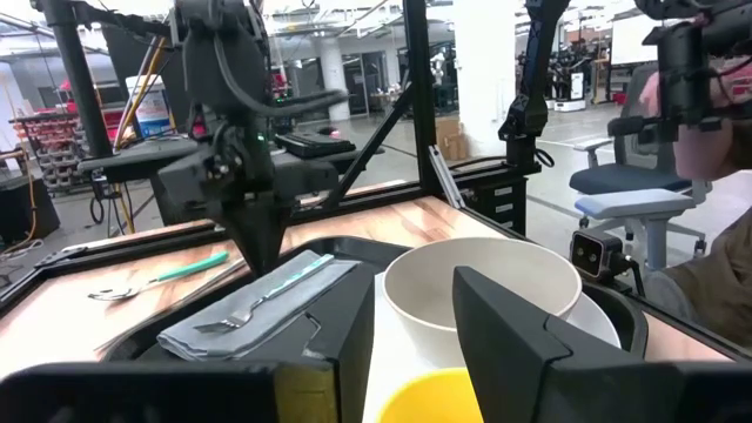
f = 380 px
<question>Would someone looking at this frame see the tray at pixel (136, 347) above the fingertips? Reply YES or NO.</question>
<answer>NO</answer>
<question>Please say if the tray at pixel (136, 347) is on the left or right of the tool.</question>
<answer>left</answer>
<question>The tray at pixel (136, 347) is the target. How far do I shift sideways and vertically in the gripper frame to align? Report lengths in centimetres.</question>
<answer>27.7 cm left; 22.1 cm down</answer>
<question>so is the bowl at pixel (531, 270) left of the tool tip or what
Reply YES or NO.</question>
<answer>NO</answer>
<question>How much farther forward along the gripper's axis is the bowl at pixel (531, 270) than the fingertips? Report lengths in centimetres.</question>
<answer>24.0 cm</answer>
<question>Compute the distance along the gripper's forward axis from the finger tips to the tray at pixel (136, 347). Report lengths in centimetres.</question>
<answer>24.1 cm</answer>
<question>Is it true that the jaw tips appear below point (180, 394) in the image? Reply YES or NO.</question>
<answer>NO</answer>
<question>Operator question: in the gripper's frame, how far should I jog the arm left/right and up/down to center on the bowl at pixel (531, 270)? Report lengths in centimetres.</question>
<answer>14.0 cm right; 12.5 cm down</answer>
